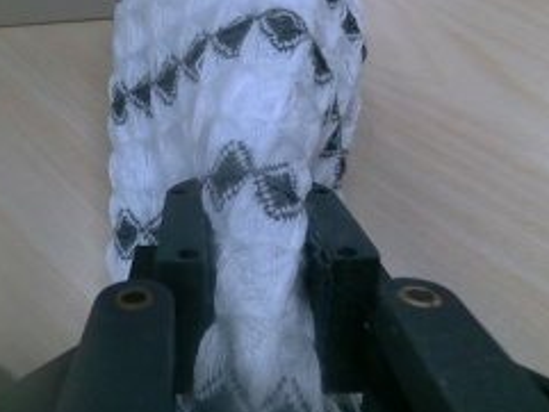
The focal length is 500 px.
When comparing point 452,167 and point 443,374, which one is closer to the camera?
point 443,374

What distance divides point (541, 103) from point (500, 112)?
1.4 centimetres

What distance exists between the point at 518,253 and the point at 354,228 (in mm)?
82

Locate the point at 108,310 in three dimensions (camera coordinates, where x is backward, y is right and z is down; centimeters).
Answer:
(-6.5, -2.2, 1.4)

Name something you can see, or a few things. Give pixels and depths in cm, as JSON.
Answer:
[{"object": "sock", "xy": [240, 99], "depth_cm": 8.4}]

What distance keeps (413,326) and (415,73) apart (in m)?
0.126

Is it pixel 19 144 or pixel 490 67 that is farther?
pixel 490 67

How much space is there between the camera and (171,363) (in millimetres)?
57

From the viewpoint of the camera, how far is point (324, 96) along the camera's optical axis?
0.090 metres

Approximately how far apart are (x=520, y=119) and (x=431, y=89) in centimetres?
2.8

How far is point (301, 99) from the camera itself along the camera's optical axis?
86mm

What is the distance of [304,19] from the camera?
89 mm

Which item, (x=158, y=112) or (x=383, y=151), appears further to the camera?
(x=383, y=151)

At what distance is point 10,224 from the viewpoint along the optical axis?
134mm

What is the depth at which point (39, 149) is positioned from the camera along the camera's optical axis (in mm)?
147

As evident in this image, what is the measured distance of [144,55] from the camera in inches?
4.08

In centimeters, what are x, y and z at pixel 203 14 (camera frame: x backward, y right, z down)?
(-9.1, -1.3, -3.6)

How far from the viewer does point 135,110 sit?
10.6cm
